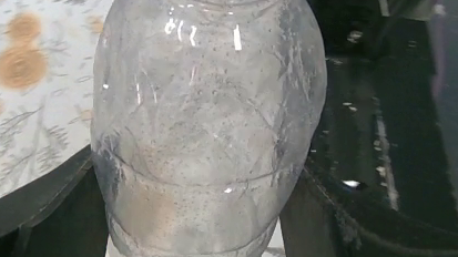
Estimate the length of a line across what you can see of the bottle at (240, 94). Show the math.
True span ≈ 5.7 cm
Opposite edges: (94, 94), (325, 94)
Apparent span = 325 − 94 = 231 px
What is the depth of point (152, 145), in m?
0.096
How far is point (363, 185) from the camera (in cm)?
35.9
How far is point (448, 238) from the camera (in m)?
0.071
